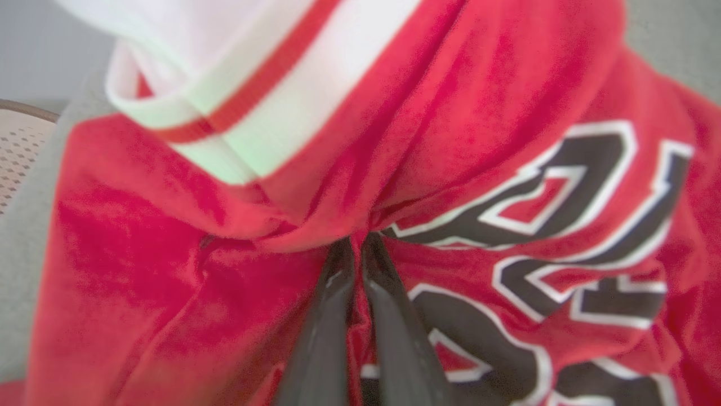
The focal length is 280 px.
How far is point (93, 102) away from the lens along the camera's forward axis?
0.13 meters
